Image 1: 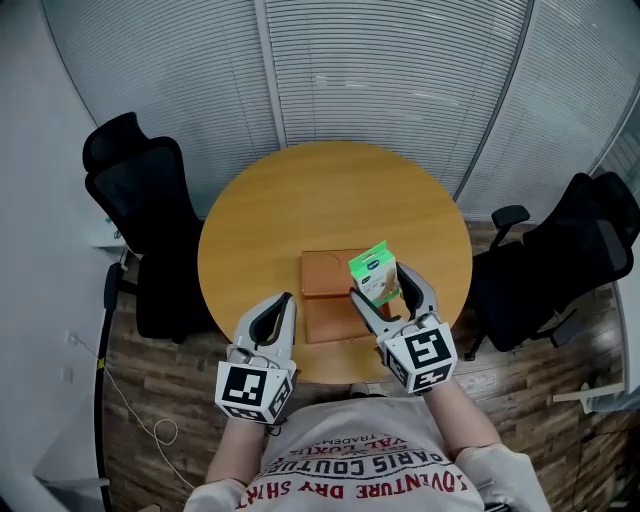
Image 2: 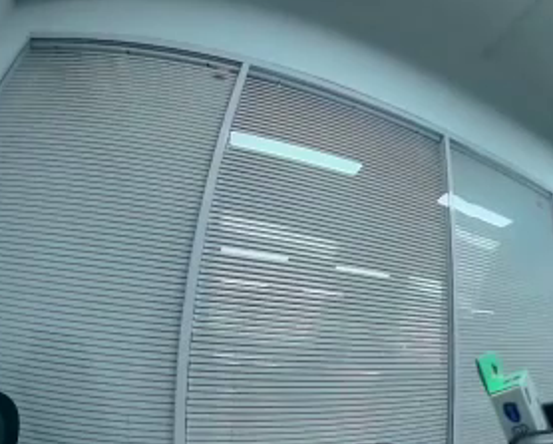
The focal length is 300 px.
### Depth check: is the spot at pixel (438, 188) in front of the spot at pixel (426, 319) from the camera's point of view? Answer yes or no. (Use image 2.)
No

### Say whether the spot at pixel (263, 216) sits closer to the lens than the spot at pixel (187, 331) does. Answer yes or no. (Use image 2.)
No

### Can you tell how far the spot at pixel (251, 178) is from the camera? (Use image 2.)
About 124 cm from the camera.

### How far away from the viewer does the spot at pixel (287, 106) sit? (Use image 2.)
I'd estimate 141 cm.

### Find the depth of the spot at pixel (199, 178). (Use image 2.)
121 cm from the camera.

